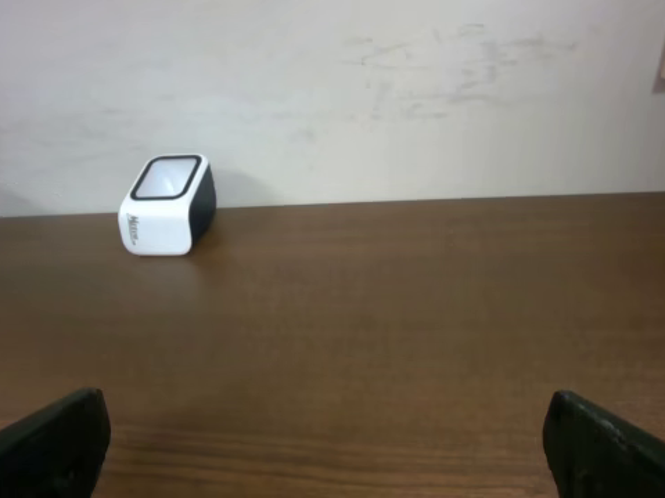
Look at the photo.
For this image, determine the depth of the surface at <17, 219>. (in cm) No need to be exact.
68 centimetres.

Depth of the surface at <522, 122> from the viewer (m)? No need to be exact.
0.56 metres.

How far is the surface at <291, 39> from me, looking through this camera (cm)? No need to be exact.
54 centimetres.

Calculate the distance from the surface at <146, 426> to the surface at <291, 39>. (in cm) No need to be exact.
45 centimetres.

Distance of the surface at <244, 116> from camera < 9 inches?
Nope.

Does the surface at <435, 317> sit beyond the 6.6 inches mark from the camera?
Yep.

